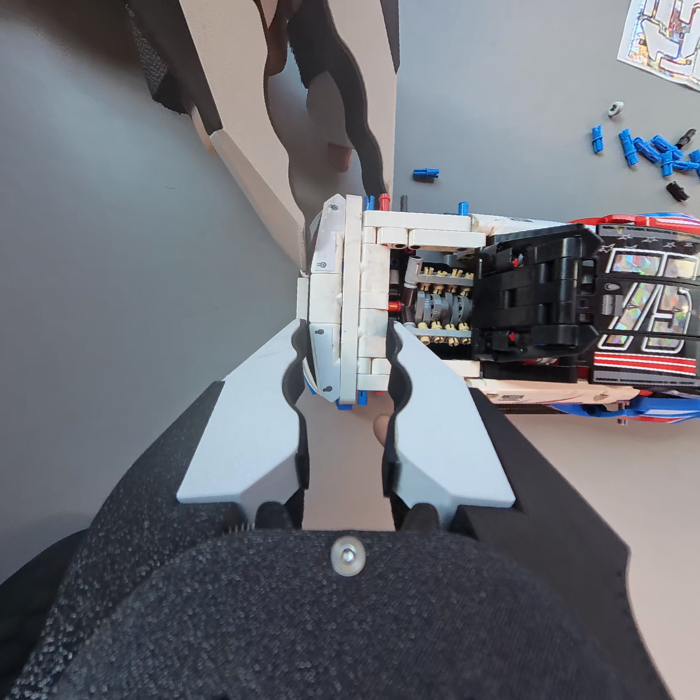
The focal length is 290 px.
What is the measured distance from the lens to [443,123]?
191mm

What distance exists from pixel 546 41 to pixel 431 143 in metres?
0.109

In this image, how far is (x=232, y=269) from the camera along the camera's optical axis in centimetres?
17.8

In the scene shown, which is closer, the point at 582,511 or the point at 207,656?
the point at 207,656

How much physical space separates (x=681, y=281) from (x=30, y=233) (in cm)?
33.2

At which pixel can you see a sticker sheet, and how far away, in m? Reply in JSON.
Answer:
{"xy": [662, 38], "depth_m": 0.209}

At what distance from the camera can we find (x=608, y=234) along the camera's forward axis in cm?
13.0

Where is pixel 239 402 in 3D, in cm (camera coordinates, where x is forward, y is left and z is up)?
(8.6, 3.2, -1.5)

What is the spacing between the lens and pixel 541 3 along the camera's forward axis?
0.198 meters

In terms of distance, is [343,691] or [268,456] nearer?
[343,691]

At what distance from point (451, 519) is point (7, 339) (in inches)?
9.38

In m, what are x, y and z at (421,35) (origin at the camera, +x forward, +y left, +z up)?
(0.188, -0.046, 0.202)

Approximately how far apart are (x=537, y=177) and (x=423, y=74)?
101mm

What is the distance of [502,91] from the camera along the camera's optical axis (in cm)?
19.6

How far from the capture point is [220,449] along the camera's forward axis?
0.236 feet

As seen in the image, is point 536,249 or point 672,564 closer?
point 536,249

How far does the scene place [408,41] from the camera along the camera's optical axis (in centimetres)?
18.7

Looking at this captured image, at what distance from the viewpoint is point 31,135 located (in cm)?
16.2
